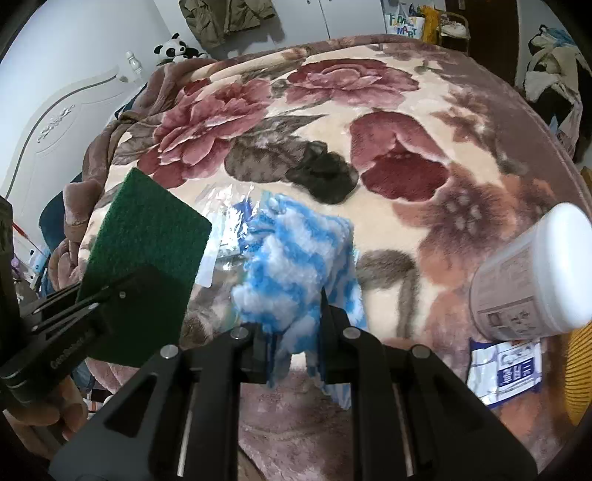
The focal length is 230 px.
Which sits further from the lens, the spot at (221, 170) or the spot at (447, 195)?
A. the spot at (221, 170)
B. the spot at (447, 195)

A

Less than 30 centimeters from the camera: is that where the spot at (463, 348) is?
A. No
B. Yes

B

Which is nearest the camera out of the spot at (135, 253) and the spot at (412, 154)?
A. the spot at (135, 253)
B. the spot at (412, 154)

A

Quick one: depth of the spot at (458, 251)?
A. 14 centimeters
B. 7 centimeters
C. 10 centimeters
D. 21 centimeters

D

